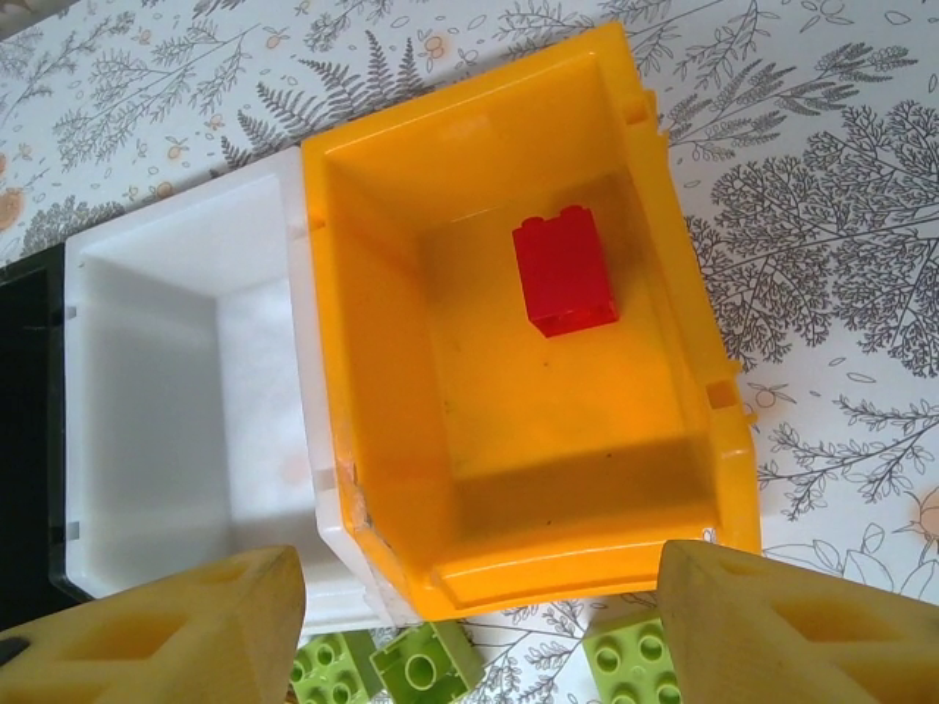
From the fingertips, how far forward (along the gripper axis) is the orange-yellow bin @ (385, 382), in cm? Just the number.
11.5
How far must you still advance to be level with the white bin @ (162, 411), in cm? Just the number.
15.5
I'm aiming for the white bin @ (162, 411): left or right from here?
left
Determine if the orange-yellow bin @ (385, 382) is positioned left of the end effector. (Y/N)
Y
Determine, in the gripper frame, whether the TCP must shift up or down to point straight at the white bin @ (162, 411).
down
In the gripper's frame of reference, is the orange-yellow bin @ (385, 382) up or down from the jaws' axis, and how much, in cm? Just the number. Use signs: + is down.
2.7
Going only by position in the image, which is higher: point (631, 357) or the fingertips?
point (631, 357)
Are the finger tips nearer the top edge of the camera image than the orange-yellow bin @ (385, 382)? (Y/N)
N
